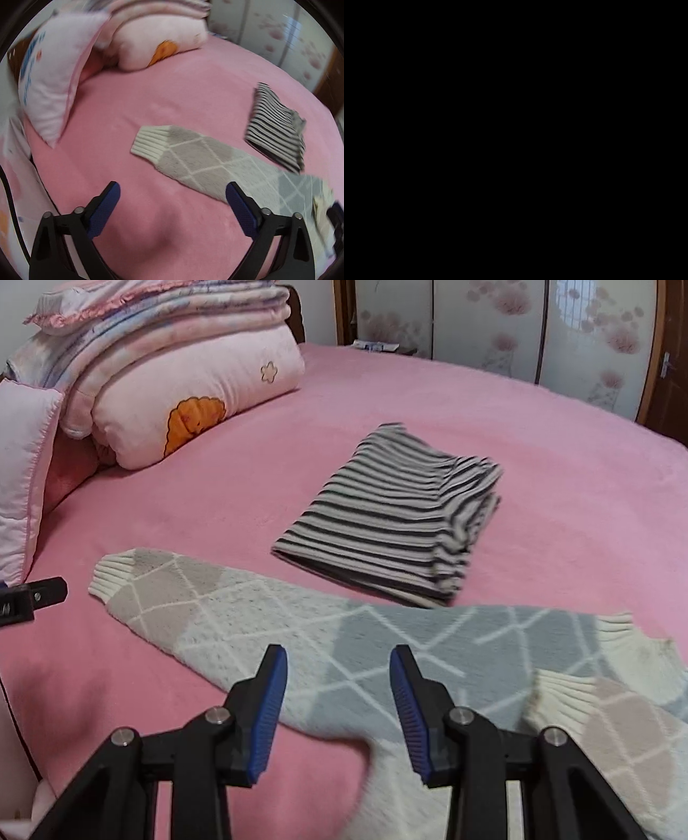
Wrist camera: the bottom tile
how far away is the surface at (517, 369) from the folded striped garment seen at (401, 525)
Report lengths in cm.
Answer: approx. 190.0 centimetres
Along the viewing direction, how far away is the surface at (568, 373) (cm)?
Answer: approx. 135.3 centimetres
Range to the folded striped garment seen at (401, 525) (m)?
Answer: approx. 0.372 metres
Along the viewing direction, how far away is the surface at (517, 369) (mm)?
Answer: approx. 1533 millimetres
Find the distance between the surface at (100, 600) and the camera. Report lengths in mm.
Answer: approx. 338 millimetres
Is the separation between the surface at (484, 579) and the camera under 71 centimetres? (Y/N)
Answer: Y
